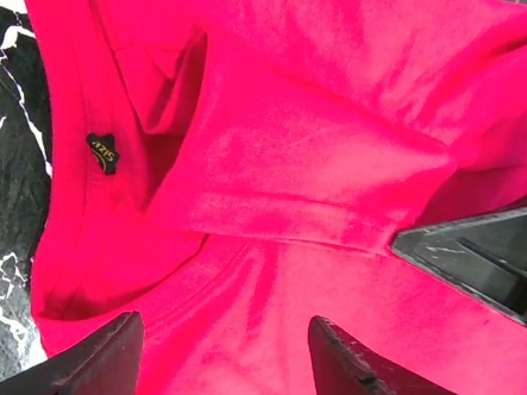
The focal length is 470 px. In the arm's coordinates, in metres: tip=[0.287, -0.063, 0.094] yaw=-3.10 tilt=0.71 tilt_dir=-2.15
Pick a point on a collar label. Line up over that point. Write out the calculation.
Collar label: pixel (101, 151)
Spot straight below the gripper: (148, 260)
Gap right in the image ≈ -0.021 m
Gap up in the image ≈ 0.052 m
Image right, in the arm's axes = (cos(yaw), sin(yaw)) = (cos(-3.10), sin(-3.10)) = (-0.999, -0.042)
Image up, in the arm's axes = (-sin(yaw), cos(yaw)) = (0.042, -0.999)
Move = gap right * image right + gap up * image up = -0.021 * (-0.999, -0.042) + 0.052 * (0.042, -0.999) = (0.023, -0.051) m
Target = tip + move = (0.287, -0.063) + (0.023, -0.051) = (0.310, -0.114) m
Distance to move = sqrt(0.023^2 + (-0.051)^2) = 0.056 m
Lined up before moving (within 0.02 m)? 0.056 >= 0.02, so no
